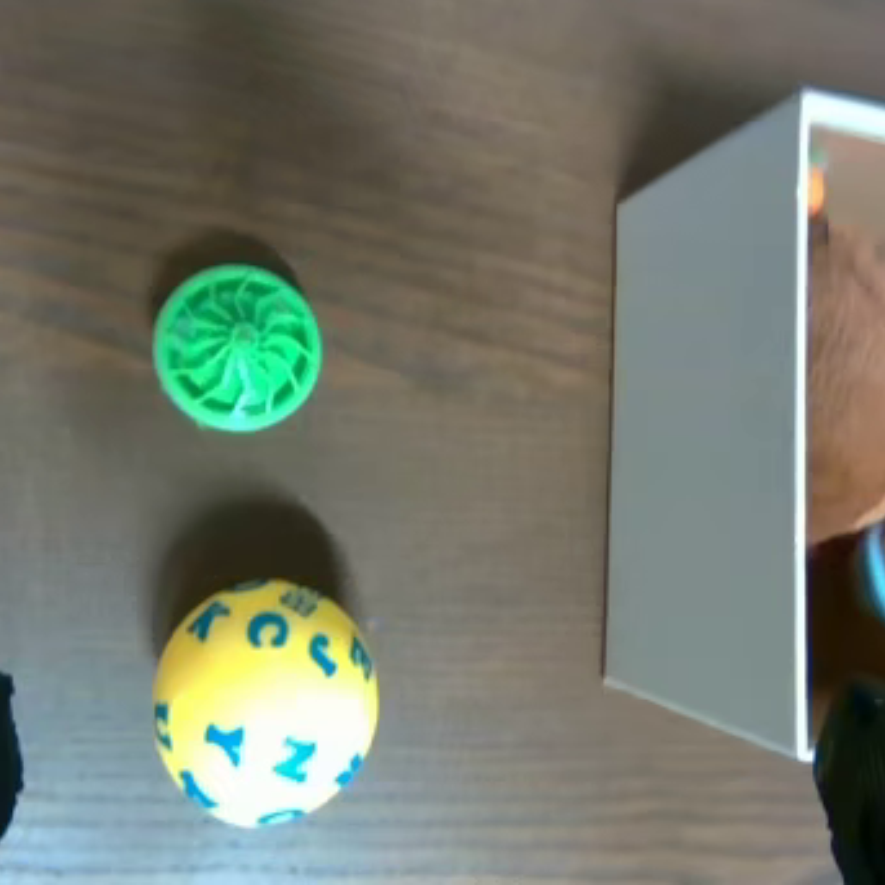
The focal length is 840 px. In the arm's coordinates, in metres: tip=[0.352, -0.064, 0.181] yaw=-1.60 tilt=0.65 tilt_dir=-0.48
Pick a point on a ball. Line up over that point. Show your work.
Ball: pixel (264, 682)
Going straight down, the gripper lands at: (236, 604)
Error right in the image ~ 0.007 m
Error up in the image ~ -0.019 m
Image right, in the arm's axes = (cos(yaw), sin(yaw)) = (cos(-1.60), sin(-1.60)) = (-0.029, -1.000)
Image up, in the arm's axes = (-sin(yaw), cos(yaw)) = (1.000, -0.029)
Move = error right * image right + error up * image up = 0.007 * (-0.029, -1.000) + (-0.019) * (1.000, -0.029) = (-0.019, -0.006) m
Goal = tip + move = (0.352, -0.064) + (-0.019, -0.006) = (0.333, -0.070) m
Length of the move = sqrt((-0.019)**2 + (-0.006)**2) = 0.01992 m
Lined up already (within 0.02 m)? 0.01992 < 0.02, so yes
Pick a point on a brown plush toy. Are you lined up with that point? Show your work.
Brown plush toy: pixel (873, 377)
Going straight down, the gripper lands at: (236, 604)
Error right in the image ~ 0.179 m
Error up in the image ~ 0.067 m
Image right, in the arm's axes = (cos(yaw), sin(yaw)) = (cos(-1.60), sin(-1.60)) = (-0.029, -1.000)
Image up, in the arm's axes = (-sin(yaw), cos(yaw)) = (1.000, -0.029)
Move = error right * image right + error up * image up = 0.179 * (-0.029, -1.000) + 0.067 * (1.000, -0.029) = (0.062, -0.181) m
Goal = tip + move = (0.352, -0.064) + (0.062, -0.181) = (0.414, -0.245) m
Length of the move = sqrt(0.062**2 + (-0.181)**2) = 0.191 m
Lined up (within 0.02 m)? 0.191 >= 0.02, so no
